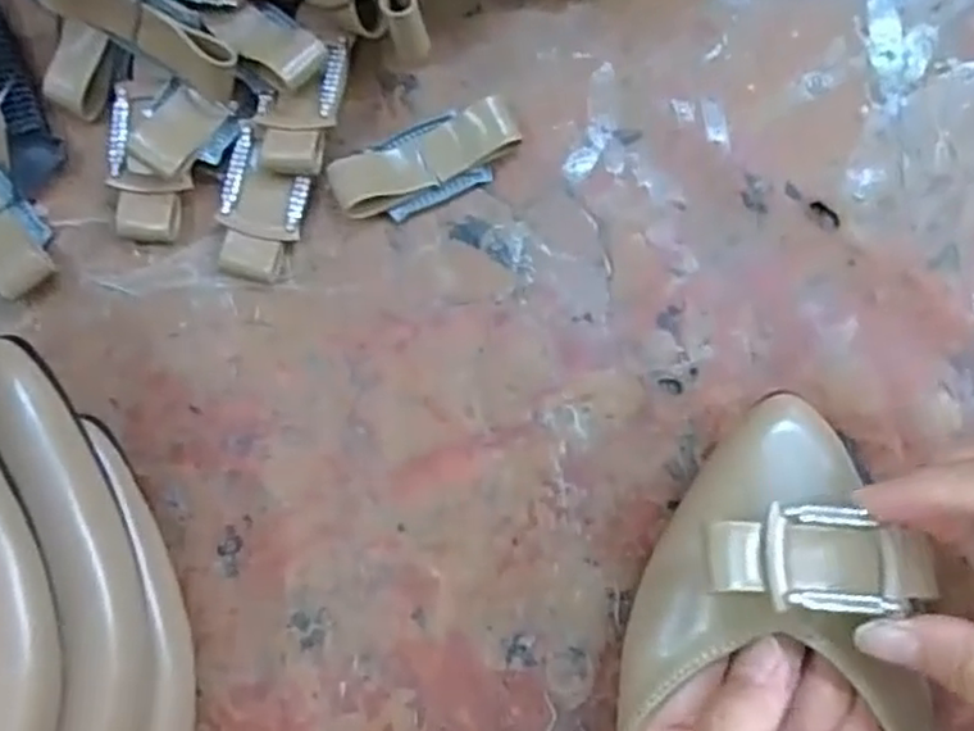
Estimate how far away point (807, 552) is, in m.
0.223
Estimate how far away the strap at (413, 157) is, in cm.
29.4
